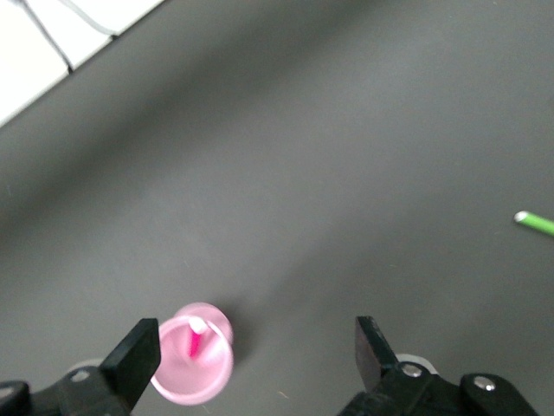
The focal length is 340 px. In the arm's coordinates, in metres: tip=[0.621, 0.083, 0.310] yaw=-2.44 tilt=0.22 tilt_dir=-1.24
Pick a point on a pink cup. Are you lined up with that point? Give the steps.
Pink cup: at (195, 368)
Spot straight below the gripper: (256, 281)
Offset right in the image ≈ -0.077 m
Offset up in the image ≈ -0.102 m
Image right, in the arm's axes = (cos(yaw), sin(yaw)) = (cos(-2.44), sin(-2.44)) = (-0.764, -0.645)
Image up, in the arm's axes = (-sin(yaw), cos(yaw)) = (0.645, -0.764)
Move = offset right * image right + offset up * image up = -0.077 * (-0.764, -0.645) + (-0.102) * (0.645, -0.764) = (-0.007, 0.128) m
New position = tip + move = (0.621, 0.083) + (-0.007, 0.128) = (0.614, 0.211) m
Length of the move = sqrt((-0.007)^2 + 0.128^2) = 0.128 m
Lined up (within 0.02 m)? 0.128 >= 0.02, so no
